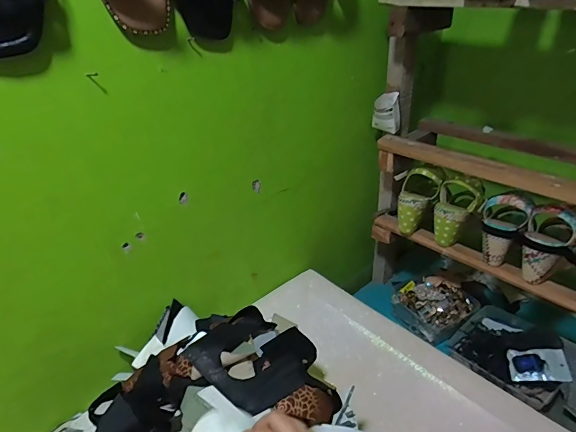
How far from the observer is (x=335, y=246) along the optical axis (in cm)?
99.4

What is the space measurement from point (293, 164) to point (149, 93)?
0.33 m

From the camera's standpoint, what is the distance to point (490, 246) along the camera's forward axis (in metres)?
0.73

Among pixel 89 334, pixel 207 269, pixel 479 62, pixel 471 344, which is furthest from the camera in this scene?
pixel 479 62

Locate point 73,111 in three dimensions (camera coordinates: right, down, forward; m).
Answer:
(-0.265, -0.129, 0.488)

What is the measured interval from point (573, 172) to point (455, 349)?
41.5 cm

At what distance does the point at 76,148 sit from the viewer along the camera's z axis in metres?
0.51

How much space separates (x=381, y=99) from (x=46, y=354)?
0.77m

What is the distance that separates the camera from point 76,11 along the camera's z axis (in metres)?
0.45

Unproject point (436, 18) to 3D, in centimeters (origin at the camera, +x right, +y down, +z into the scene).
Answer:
(29.8, -39.6, 79.0)

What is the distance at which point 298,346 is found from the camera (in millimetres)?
613

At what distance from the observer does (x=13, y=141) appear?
454 millimetres

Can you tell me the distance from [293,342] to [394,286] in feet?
1.82

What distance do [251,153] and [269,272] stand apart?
283mm

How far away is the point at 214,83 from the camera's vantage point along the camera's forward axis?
1.993 ft

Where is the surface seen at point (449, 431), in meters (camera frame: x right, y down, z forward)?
(0.247, 0.328, 0.602)

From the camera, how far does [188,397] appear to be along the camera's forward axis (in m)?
0.51

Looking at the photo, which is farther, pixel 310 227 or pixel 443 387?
pixel 310 227

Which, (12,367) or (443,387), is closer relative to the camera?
(12,367)

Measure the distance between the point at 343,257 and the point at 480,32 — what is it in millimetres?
618

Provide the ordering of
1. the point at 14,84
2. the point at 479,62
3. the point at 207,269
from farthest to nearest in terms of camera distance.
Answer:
1. the point at 479,62
2. the point at 207,269
3. the point at 14,84

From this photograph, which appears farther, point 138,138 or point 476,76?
point 476,76

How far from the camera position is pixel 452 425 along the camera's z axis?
60.7cm
